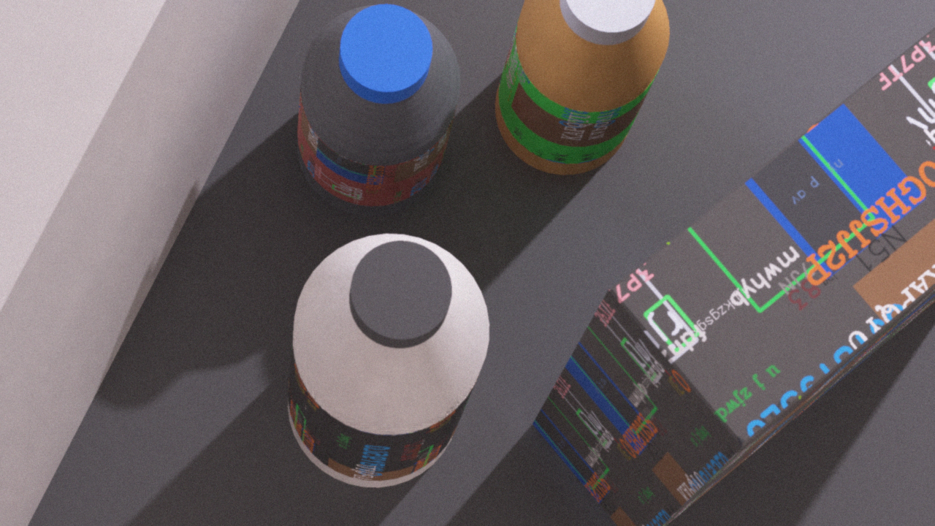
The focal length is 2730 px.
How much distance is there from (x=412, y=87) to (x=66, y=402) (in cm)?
15.7

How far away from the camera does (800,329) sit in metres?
0.774

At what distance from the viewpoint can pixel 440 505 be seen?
0.966 meters

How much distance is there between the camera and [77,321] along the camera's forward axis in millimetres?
854

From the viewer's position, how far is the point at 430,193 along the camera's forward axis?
994 mm

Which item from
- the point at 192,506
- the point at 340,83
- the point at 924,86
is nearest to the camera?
the point at 924,86

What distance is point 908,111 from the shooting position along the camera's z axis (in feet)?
2.600

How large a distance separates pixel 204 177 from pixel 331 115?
8.9cm

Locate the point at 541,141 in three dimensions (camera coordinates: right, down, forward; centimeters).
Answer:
(2.6, -4.3, 96.7)

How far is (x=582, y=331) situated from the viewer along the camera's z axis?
986 mm

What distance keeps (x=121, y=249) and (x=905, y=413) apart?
29.9 centimetres

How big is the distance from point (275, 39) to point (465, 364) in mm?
200

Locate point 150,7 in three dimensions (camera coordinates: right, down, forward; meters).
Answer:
(-0.087, -0.070, 0.748)

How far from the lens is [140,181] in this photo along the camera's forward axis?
2.782 ft

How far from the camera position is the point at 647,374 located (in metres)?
0.798

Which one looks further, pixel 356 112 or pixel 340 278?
pixel 356 112
